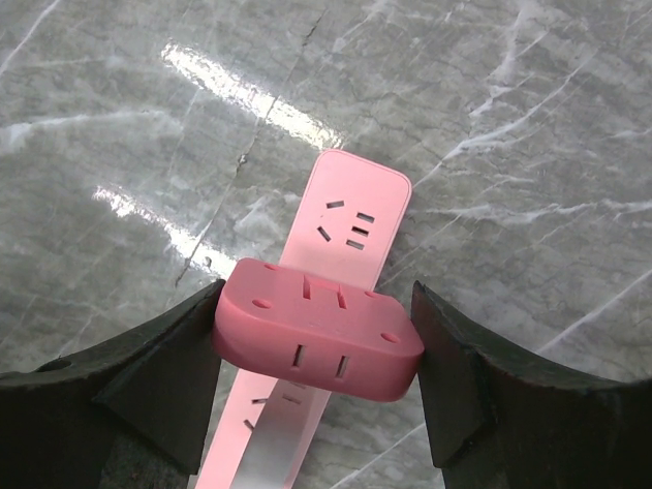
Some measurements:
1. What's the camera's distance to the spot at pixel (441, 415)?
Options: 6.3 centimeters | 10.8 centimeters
10.8 centimeters
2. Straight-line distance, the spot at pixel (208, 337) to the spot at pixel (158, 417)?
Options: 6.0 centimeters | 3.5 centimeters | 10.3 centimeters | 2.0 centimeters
3.5 centimeters
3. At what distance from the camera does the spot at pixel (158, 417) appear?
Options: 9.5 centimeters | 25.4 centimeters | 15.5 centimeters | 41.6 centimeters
9.5 centimeters
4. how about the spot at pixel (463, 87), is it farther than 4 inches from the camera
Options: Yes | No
Yes
